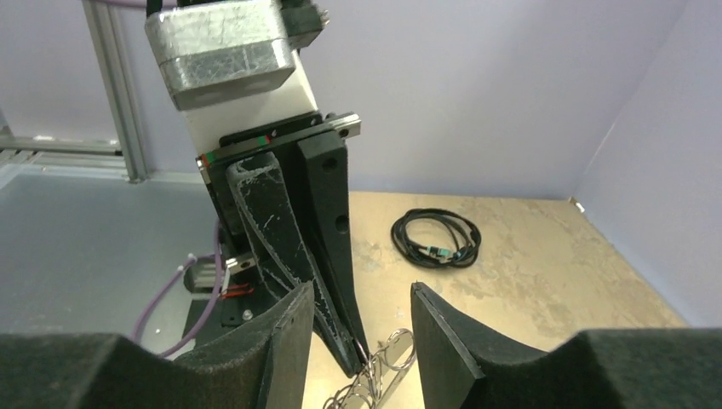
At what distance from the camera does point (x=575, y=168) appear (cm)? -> The depth is 92.9 centimetres.
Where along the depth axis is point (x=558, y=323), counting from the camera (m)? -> I'd estimate 0.615 metres.
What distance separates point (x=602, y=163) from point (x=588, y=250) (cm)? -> Best guess: 24.1 centimetres.
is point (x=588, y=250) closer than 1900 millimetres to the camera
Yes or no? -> yes
